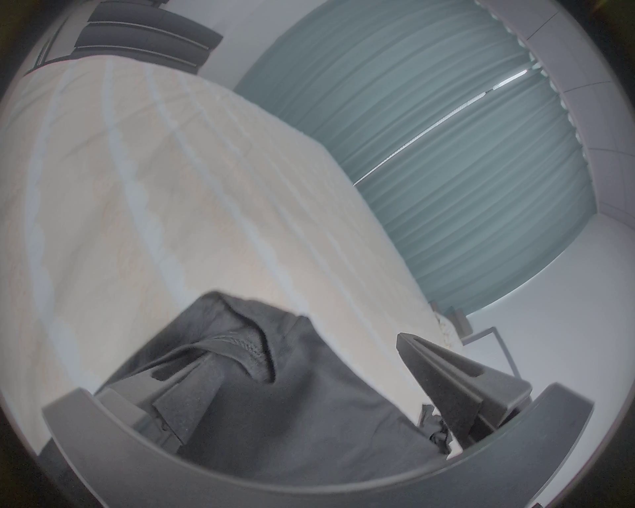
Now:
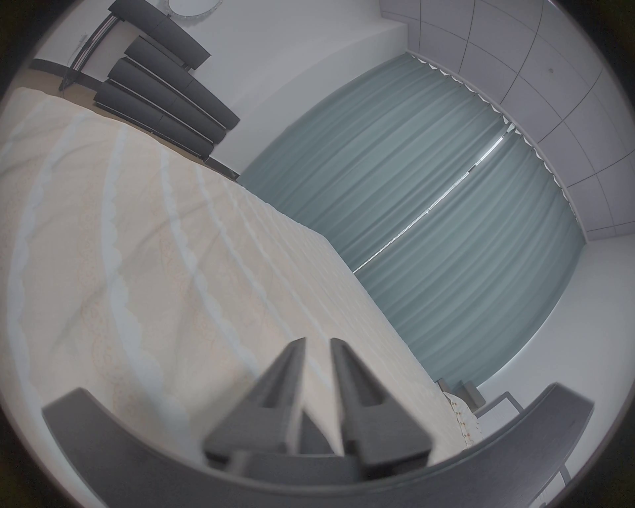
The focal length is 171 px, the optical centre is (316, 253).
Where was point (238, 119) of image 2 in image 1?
[221, 36]
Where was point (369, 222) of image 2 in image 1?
[373, 132]
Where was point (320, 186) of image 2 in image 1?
[319, 95]
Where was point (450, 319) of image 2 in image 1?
[449, 241]
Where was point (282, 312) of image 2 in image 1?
[256, 169]
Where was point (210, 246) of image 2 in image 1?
[190, 118]
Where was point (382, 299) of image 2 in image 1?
[383, 213]
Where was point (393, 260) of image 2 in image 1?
[397, 173]
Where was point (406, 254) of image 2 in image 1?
[411, 168]
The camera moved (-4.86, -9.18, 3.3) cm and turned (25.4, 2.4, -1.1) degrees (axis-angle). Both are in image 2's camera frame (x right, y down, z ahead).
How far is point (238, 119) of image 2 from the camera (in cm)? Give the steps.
In image 1: (221, 36)
Lens distortion: too large to triangulate
Estimated depth ≈ 128.3 cm
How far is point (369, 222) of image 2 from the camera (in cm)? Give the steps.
In image 1: (373, 132)
Lens distortion: too large to triangulate
Estimated depth ≈ 137.4 cm
